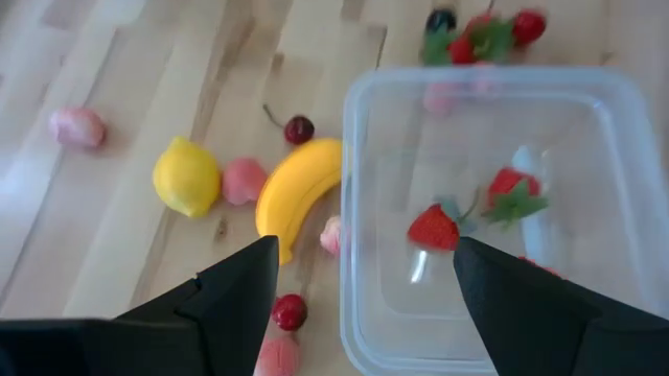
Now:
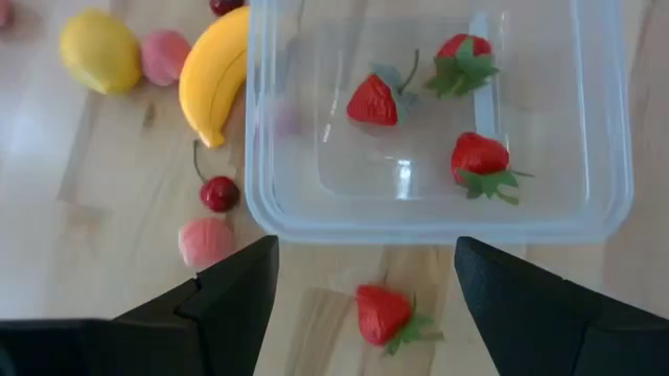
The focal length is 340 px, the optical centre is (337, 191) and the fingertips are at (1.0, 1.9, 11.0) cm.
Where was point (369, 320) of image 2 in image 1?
out of view
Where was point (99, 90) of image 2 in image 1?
[185, 212]
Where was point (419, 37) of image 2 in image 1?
[470, 169]
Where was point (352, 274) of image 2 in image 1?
out of view
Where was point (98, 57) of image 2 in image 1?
[189, 184]
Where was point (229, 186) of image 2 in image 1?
[299, 304]
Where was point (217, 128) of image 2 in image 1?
[288, 246]
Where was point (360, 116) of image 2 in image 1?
[422, 241]
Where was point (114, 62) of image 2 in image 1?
[201, 187]
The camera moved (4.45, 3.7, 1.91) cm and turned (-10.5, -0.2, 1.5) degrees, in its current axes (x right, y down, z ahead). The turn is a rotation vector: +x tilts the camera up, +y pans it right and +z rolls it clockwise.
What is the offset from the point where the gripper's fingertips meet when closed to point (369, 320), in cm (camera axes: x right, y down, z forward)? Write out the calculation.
Same point in image 1: out of view, so can't triangulate
Depth ≈ 19.1 cm
Right of the camera = (x − centre x) × depth / focal length = (369 − 337) × 19.1 / 340 = 1.8 cm
Down from the camera = (y − centre y) × depth / focal length = (320 − 191) × 19.1 / 340 = 7.2 cm
Offset = (right, down, depth) − fingertips = (1.8, 7.2, 19.1) − (1.0, 1.9, 11.0) = (0.8, 5.3, 8.1) cm
Between the fingers? no
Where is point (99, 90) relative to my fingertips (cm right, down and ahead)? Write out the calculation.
Same point in image 1: (185, 212)
Lens distortion: small
Without the rotation = (185, 212) rotated by (10.5, 0.2, -1.5) degrees = (186, 153)
Disparity in x = 186 − 99 = 87 px
Pixels from centre = 186 − 337 = -151 px
Depth = (focal length × move right − pixels from centre × move ahead) / disparity = (340 × 4.45 − (-151) × 1.91) / 87 = (1513 − (-288.41)) / 87 = 1801.41 / 87 = 20.7 cm
Right of the camera ≈ -14.7 cm
Down from the camera ≈ -6.3 cm
Offset = (right, down, depth) − fingertips = (-14.7, -6.3, 20.7) − (1.0, 1.9, 11.0) = (-15.7, -8.2, 9.7) cm
Between the fingers? no
